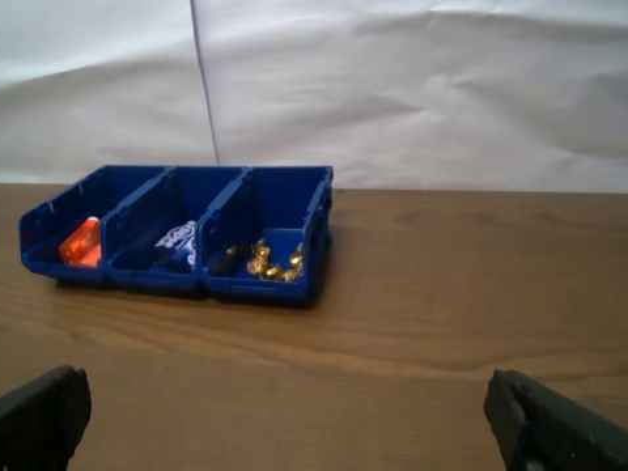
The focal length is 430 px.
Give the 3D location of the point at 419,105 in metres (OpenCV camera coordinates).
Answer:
(0.132, -0.164, 0.548)

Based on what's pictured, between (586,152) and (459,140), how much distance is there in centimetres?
15.3

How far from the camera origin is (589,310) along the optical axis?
1.225 ft

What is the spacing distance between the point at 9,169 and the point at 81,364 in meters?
0.562

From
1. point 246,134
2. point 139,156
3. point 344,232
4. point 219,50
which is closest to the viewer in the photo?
point 344,232

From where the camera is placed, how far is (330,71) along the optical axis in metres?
0.538

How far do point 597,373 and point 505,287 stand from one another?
0.109m

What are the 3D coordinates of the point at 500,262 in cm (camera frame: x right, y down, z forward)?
(18.8, 2.7, 44.2)

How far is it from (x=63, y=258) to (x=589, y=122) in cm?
62.5

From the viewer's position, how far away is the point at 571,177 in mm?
570

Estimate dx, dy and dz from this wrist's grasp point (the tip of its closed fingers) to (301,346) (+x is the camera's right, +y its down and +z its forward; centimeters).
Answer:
(-0.6, 5.9, 24.9)

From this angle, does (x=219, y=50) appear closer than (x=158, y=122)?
Yes

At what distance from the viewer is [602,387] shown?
0.991 feet

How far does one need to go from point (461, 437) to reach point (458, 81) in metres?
0.413

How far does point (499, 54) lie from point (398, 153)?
0.532 ft

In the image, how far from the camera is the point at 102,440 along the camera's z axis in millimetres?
276

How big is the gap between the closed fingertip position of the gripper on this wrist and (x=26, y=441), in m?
0.053

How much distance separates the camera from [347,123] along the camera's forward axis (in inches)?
22.47

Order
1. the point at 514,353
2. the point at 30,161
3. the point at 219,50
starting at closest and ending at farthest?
the point at 514,353, the point at 219,50, the point at 30,161

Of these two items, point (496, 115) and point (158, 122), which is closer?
point (496, 115)

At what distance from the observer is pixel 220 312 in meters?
0.390

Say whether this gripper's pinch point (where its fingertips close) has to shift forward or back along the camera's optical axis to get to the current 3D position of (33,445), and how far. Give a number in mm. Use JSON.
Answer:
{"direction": "back", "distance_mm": 24}

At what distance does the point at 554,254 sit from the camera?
0.453m

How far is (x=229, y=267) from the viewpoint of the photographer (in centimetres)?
41.9

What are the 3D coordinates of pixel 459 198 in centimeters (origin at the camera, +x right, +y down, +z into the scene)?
(19.3, -5.0, 58.1)

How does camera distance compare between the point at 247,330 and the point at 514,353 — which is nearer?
the point at 514,353

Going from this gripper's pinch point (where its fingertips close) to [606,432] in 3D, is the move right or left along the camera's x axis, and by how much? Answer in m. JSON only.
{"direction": "right", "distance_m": 0.052}
